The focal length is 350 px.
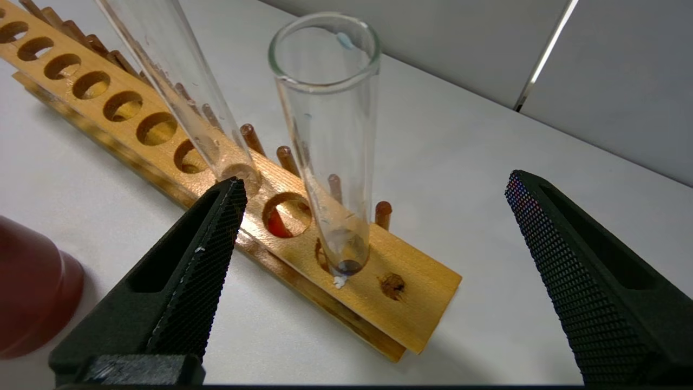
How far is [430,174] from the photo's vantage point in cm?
26.3

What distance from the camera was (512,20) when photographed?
0.779ft

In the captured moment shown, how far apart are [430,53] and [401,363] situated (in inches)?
9.56

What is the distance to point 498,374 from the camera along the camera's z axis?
19.7 cm

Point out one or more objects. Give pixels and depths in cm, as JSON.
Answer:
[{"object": "blue tube", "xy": [330, 136], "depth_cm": 6.4}, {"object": "red tube", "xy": [32, 292], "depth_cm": 19.2}]

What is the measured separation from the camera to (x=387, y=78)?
0.314 metres

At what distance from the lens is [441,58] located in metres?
0.298

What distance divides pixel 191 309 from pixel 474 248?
0.193 meters

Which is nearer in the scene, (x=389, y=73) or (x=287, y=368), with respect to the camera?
(x=287, y=368)

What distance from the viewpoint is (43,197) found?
0.269 m

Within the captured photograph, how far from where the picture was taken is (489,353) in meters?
0.203

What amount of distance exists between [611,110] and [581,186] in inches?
2.16

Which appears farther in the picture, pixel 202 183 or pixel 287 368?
pixel 287 368

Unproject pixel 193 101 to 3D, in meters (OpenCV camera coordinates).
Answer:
(-0.049, -0.031, 0.110)

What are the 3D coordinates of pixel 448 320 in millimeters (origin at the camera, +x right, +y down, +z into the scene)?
(60, 73, 213)

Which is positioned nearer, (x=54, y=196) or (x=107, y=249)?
(x=107, y=249)

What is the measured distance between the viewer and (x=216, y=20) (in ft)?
1.207

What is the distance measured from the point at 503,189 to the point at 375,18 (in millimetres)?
185
